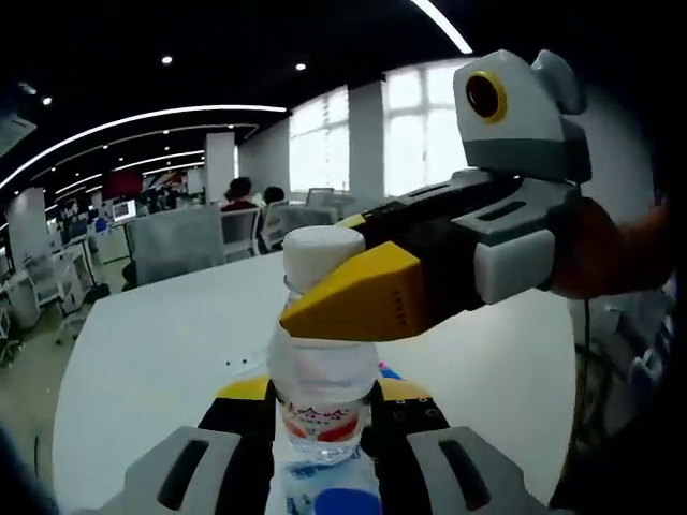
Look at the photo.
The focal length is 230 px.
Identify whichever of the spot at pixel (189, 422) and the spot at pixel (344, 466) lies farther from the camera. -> the spot at pixel (189, 422)
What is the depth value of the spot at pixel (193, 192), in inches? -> about 207.3 in
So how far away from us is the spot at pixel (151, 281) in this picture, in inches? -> about 31.8 in
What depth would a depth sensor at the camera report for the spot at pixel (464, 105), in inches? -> about 3.2 in
